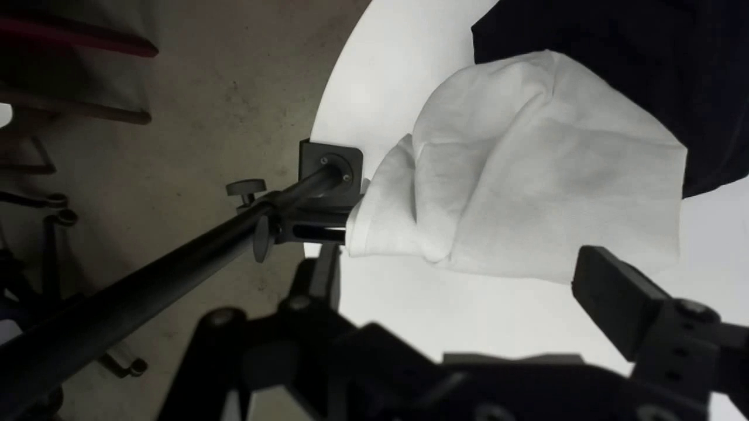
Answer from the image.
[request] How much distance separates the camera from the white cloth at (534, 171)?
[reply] It's roughly 305mm from the lens.
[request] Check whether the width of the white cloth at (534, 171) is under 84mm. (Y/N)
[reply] N.
